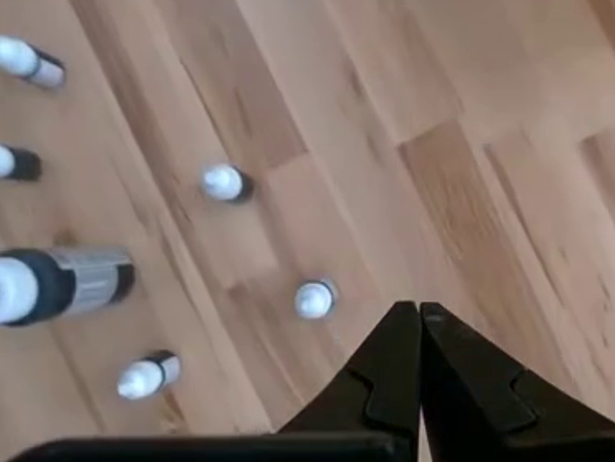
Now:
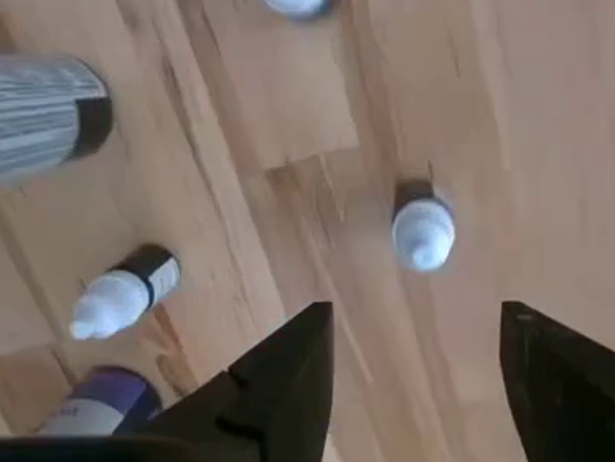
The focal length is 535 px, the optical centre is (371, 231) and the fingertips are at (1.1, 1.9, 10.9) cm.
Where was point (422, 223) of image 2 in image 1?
[309, 291]
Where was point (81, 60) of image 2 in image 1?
[115, 244]
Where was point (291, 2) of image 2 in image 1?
[220, 194]
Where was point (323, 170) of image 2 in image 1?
[259, 283]
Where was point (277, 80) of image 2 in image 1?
[226, 236]
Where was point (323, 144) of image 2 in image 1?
[257, 268]
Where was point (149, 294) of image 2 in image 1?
[162, 374]
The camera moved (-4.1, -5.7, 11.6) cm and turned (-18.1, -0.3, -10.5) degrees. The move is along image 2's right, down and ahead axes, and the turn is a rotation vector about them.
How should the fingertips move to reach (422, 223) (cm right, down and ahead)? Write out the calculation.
Same point in image 1: (309, 291)
Lens distortion: small
With the camera's turn undone = (309, 291) rotated by (18.1, 0.3, 10.5) degrees = (316, 109)
Disparity in y = 109 - 223 = -114 px
Pixels from centre = 109 - 231 = -122 px
Depth = (focal length * move down - pixels from centre * move ahead) / disparity = (535 * (-5.7) - (-122) * 11.6) / (-114) = (-3049.5 - (-1415.2)) / (-114) = -1634.3 / (-114) = 14.3 cm
Right of the camera = (x - centre x) * depth / focal length = (422 - 371) * 14.3 / 535 = 1.4 cm
Down from the camera = (y - centre y) * depth / focal length = (223 - 231) * 14.3 / 535 = -0.2 cm
From the fingertips = (right, down, depth) - fingertips = (1.4, -0.2, 14.3) - (1.1, 1.9, 10.9) = (0.3, -2.1, 3.4) cm
Between the fingers? no
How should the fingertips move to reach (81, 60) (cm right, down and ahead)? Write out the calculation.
Same point in image 1: (115, 244)
Lens distortion: small
With the camera's turn undone = (115, 244) rotated by (18.1, 0.3, 10.5) degrees = (122, 21)
Disparity in x = 122 - 81 = 41 px
Pixels from centre = 122 - 371 = -249 px
Depth = (focal length * move right - pixels from centre * move ahead) / disparity = (535 * (-4.1) - (-249) * 11.6) / 41 = (-2193.5 - (-2888.4)) / 41 = 694.9 / 41 = 16.9 cm
Right of the camera = (x - centre x) * depth / focal length = (81 - 371) * 16.9 / 535 = -9.2 cm
Down from the camera = (y - centre y) * depth / focal length = (60 - 231) * 16.9 / 535 = -5.4 cm
From the fingertips = (right, down, depth) - fingertips = (-9.2, -5.4, 16.9) - (1.1, 1.9, 10.9) = (-10.3, -7.3, 6.0) cm
Between the fingers? no
